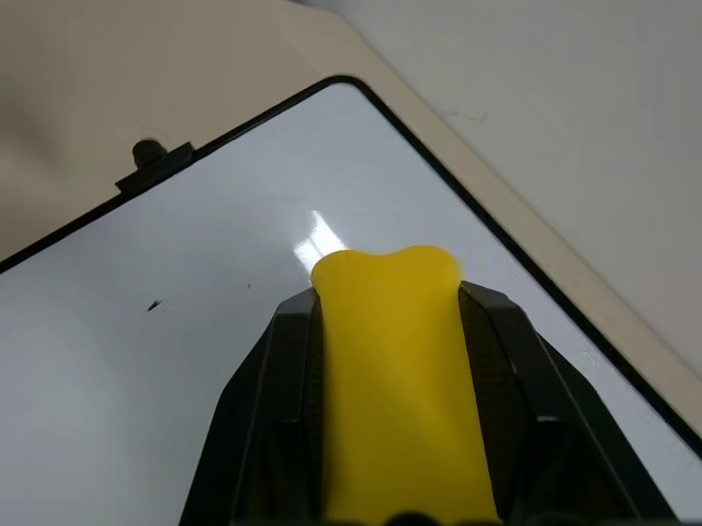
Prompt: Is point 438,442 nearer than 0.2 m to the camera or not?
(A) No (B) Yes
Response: (B) Yes

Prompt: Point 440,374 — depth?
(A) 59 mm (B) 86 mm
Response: (B) 86 mm

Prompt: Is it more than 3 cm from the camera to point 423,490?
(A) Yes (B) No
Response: (A) Yes

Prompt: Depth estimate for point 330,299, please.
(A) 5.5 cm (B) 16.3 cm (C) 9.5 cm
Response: (C) 9.5 cm

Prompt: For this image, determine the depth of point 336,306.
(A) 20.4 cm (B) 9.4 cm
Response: (B) 9.4 cm

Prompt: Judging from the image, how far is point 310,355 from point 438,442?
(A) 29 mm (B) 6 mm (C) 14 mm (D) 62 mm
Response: (A) 29 mm

